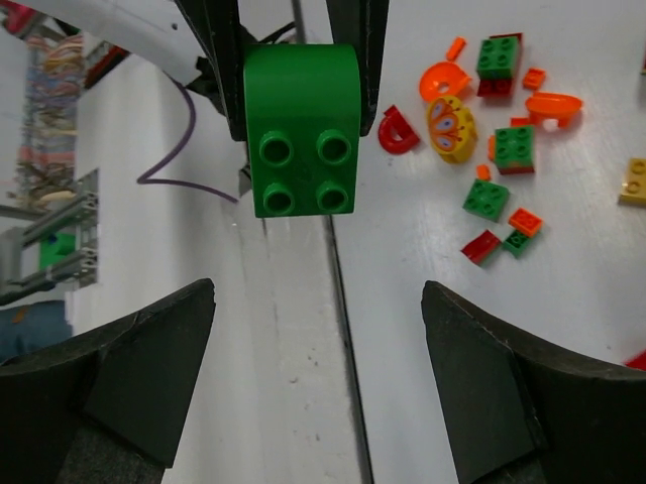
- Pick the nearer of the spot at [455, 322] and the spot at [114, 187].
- the spot at [455, 322]
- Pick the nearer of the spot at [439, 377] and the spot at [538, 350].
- the spot at [538, 350]
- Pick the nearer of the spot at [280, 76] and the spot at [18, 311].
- the spot at [280, 76]
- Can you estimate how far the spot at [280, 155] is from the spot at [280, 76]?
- approx. 21 millimeters
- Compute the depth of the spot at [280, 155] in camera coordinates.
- approx. 113 millimeters
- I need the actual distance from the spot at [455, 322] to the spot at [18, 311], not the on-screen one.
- approx. 1102 millimeters
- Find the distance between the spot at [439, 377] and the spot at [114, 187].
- approx. 802 millimeters
